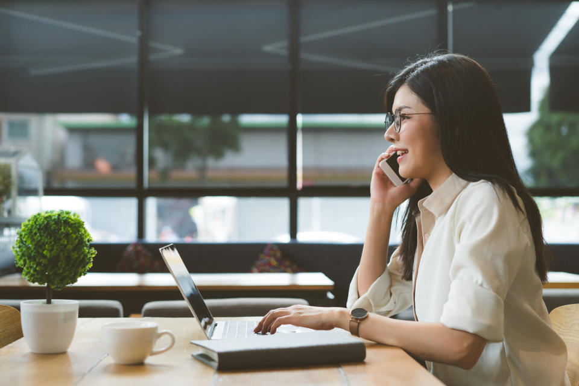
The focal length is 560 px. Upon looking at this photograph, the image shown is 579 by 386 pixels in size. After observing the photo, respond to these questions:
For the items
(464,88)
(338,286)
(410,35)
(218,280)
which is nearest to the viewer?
(464,88)

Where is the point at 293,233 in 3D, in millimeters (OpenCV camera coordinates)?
(35, 364, 5043)

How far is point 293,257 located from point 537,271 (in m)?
3.32

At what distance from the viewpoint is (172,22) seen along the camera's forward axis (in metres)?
5.22

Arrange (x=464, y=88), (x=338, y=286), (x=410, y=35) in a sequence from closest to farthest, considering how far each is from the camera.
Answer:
1. (x=464, y=88)
2. (x=338, y=286)
3. (x=410, y=35)

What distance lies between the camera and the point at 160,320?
1.51 metres

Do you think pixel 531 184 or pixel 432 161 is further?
pixel 531 184

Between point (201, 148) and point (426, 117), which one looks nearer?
point (426, 117)

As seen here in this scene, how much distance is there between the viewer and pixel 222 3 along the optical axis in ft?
17.4

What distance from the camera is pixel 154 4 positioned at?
5.21 meters

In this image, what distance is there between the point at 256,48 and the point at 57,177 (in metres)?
2.14

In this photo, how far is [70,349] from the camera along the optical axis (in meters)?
1.18

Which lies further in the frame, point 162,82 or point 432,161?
point 162,82

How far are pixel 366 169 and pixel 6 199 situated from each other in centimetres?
297

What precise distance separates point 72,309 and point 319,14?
4565mm

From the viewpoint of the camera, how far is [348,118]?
5168mm

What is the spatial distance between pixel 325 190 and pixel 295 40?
1.41m

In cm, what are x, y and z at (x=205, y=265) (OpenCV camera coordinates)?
(-67, 58, 452)

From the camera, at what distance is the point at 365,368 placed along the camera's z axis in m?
1.01

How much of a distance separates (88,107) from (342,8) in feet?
8.25

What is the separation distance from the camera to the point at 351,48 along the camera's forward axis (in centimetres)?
523

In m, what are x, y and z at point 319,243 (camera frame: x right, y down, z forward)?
(0.25, 0.41, 4.55)

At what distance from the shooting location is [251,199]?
5129 millimetres
